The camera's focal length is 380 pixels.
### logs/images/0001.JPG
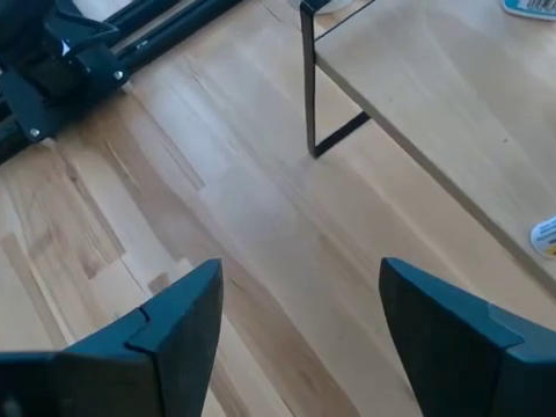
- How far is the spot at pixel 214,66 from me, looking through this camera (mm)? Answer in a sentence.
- Its depth is about 422 millimetres.
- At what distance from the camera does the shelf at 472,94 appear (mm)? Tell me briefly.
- Depth: 211 millimetres.
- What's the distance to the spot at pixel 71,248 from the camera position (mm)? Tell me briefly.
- Close to 365 millimetres.
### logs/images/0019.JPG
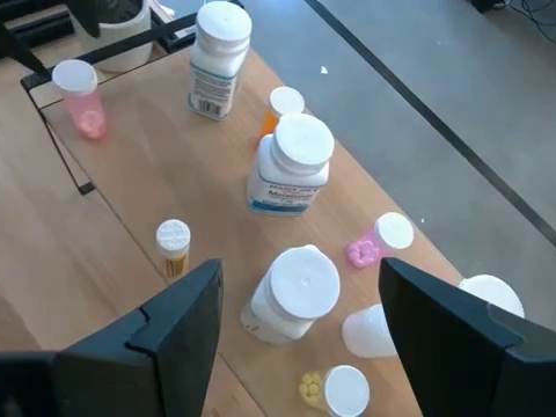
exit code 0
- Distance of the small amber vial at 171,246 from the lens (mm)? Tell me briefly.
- Looks like 204 millimetres.
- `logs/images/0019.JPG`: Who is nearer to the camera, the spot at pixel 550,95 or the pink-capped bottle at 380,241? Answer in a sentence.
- I'd say the pink-capped bottle at 380,241.
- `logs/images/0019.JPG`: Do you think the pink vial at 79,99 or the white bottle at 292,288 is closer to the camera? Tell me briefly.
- the white bottle
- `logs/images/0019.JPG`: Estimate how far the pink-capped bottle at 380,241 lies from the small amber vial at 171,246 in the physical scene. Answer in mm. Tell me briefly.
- approx 138 millimetres
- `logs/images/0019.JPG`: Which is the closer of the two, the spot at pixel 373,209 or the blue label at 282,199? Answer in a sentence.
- That would be the blue label at 282,199.
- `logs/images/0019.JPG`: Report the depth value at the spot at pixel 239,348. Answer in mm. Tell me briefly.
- About 259 millimetres from the camera.
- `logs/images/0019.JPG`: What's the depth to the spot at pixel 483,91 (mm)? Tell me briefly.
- Around 1975 millimetres.
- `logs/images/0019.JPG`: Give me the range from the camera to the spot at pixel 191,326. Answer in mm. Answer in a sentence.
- I'd say 74 millimetres.
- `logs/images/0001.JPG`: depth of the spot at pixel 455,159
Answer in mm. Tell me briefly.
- Depth: 199 millimetres.
